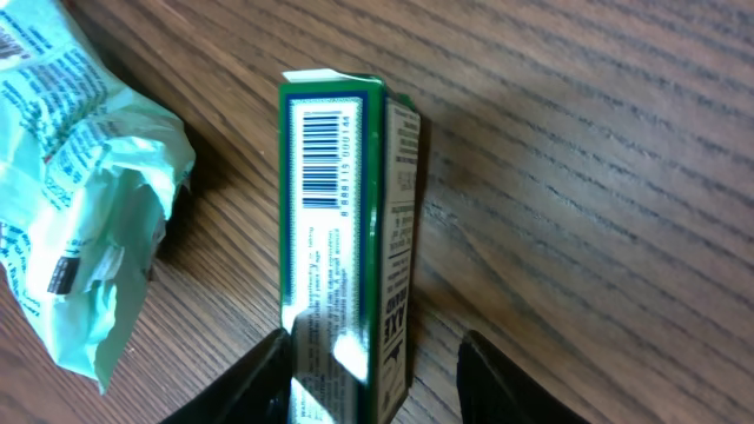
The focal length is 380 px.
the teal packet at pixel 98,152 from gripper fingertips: 82 mm.
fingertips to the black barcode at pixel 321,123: 57 mm.
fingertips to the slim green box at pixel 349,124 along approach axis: 17 mm.
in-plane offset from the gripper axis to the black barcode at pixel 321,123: Left: 12 mm and up: 52 mm.
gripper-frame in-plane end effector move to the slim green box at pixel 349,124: Left: 6 mm and up: 52 mm.
